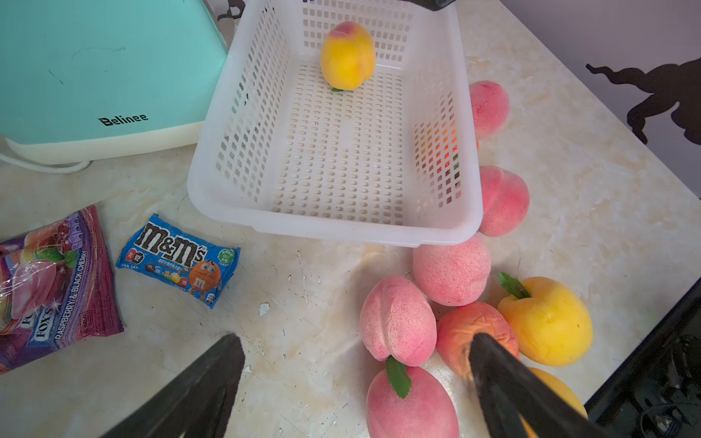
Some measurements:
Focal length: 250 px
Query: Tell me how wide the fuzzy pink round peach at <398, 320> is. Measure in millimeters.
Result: 71 millimeters
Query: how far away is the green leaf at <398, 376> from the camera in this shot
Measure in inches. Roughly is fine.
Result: 8 inches
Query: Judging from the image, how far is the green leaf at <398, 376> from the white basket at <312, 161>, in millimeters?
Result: 249 millimeters
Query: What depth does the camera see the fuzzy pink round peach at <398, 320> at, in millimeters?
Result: 216 millimeters
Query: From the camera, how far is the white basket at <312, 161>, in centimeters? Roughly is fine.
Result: 33 centimeters
